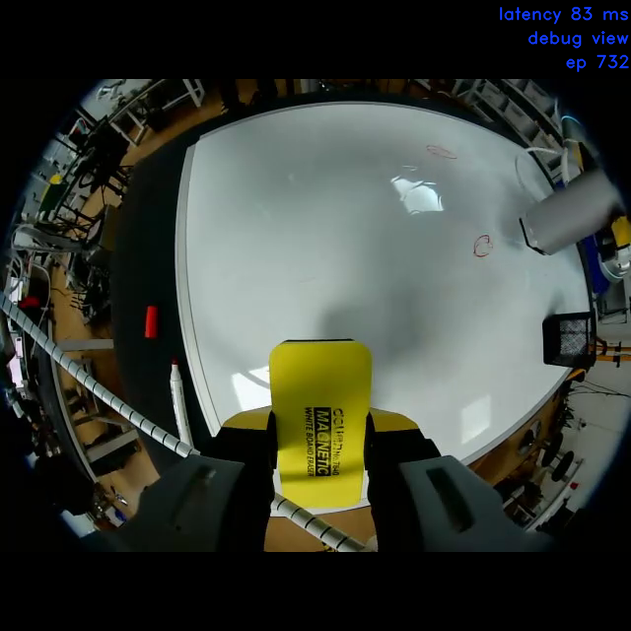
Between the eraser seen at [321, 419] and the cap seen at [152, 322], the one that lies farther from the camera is the cap.
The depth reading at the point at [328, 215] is 19.1 cm.
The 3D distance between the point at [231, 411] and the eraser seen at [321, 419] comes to 14.0 cm.
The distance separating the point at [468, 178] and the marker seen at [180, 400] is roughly 48.0 cm.
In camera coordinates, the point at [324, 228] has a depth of 19.0 cm.
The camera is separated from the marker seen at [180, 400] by 18.2 cm.
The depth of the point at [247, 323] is 18.7 cm.
